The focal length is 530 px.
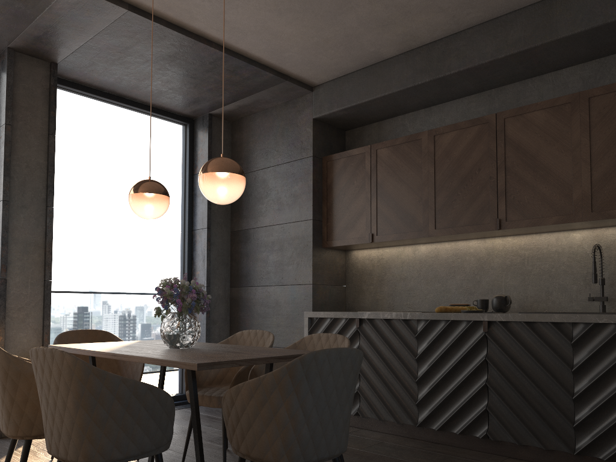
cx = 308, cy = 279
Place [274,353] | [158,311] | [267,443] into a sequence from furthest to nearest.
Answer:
[158,311]
[274,353]
[267,443]

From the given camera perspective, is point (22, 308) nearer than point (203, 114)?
Yes

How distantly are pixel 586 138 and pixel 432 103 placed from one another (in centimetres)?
147

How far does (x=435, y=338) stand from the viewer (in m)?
3.89

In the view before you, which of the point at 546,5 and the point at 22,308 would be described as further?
the point at 22,308

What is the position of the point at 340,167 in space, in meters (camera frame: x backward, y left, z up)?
(-4.90, -0.30, 1.03)

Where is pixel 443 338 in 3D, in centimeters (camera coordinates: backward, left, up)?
(-388, -99, -43)

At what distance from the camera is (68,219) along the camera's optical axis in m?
4.72

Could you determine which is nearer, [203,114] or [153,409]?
[153,409]

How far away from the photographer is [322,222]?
5012 millimetres

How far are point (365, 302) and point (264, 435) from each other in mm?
3153

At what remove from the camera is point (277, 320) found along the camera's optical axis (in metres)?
5.18

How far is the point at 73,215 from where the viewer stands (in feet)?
15.6

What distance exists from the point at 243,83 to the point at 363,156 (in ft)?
4.15

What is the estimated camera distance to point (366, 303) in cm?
506

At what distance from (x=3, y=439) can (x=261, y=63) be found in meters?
3.60

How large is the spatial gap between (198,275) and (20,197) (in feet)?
6.10

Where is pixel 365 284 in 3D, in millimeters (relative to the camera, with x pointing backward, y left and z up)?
(-5075, -549, -49)

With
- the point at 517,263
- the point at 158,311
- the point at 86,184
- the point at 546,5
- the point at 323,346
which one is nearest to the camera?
the point at 158,311

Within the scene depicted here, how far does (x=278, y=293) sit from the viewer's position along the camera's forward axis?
5.19 meters

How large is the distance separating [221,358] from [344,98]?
10.4 feet

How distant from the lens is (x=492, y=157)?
3.90m

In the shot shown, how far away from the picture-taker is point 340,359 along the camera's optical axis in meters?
2.06
